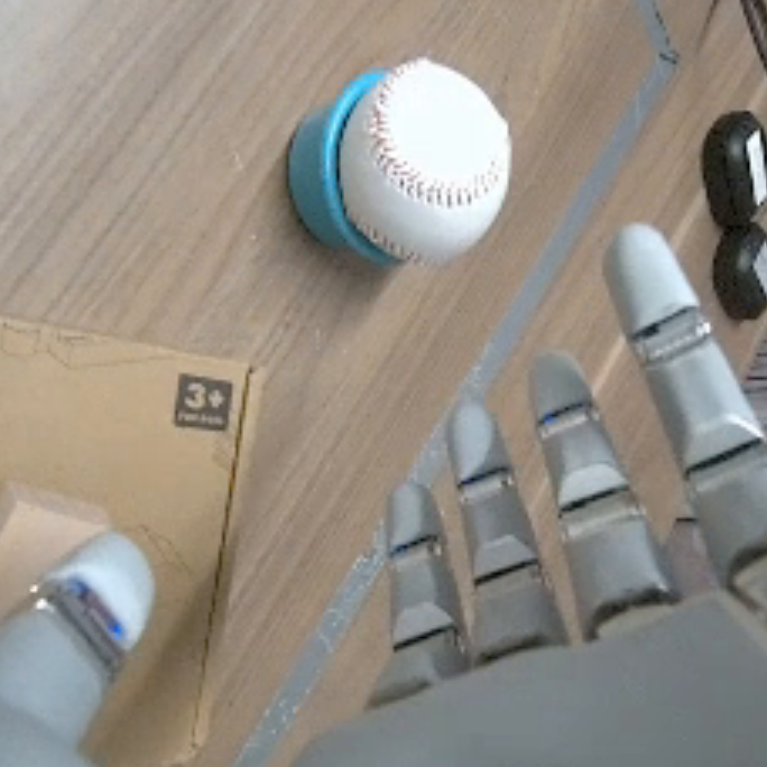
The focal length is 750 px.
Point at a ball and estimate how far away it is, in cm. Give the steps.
Pixel: (425, 136)
Edges: (341, 161), (509, 161)
Span in the image = 509 − 341 = 168 px
Real span ≈ 6.6 cm
Distance = focal length × real span / span in the image = 750 × 6.6 / 168 = 29.5 cm
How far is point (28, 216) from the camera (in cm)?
27.0
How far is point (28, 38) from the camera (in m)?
0.260
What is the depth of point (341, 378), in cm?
37.6
